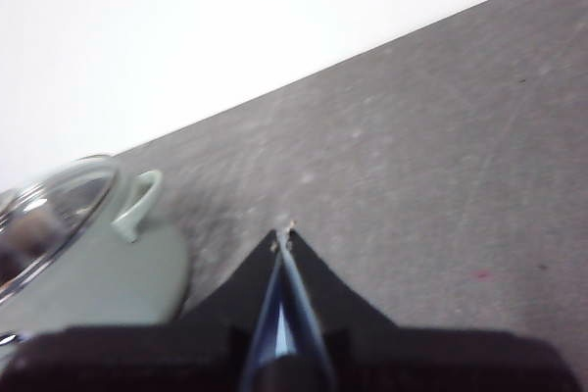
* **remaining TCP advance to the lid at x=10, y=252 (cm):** 28.7
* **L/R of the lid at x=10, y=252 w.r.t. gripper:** left
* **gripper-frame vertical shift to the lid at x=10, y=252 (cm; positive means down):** 19.4
